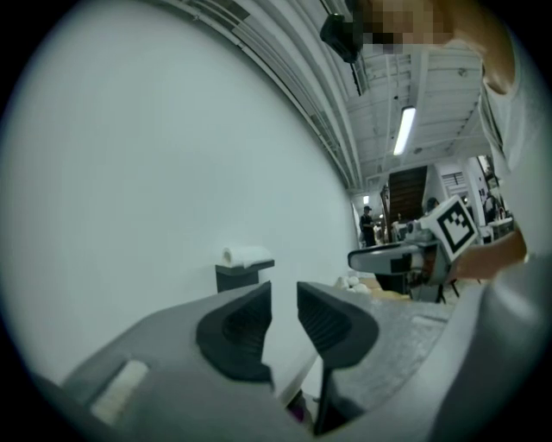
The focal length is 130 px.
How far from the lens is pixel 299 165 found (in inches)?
39.01

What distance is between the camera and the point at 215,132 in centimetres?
40.4

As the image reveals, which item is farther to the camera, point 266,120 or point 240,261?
point 266,120

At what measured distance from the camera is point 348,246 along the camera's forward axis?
227.5cm

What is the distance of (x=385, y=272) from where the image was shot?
140mm

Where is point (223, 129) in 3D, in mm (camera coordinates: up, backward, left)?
(359, -438, 215)

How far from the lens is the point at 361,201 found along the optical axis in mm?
4515

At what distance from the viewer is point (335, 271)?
1.359 m

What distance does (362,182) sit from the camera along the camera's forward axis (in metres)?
3.062

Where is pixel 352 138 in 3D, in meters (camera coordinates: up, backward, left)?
(1.145, -1.515, -1.049)

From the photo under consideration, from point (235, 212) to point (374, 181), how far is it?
4.076 metres

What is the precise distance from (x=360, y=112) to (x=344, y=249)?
213.0 centimetres

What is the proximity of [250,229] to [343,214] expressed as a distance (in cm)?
227.9

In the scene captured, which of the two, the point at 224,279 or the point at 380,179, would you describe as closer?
the point at 224,279

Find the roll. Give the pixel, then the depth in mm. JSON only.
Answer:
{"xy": [245, 255], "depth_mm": 340}

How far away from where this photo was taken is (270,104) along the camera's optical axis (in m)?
0.793

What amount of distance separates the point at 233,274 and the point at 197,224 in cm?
16.8

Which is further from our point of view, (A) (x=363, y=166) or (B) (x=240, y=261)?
(A) (x=363, y=166)
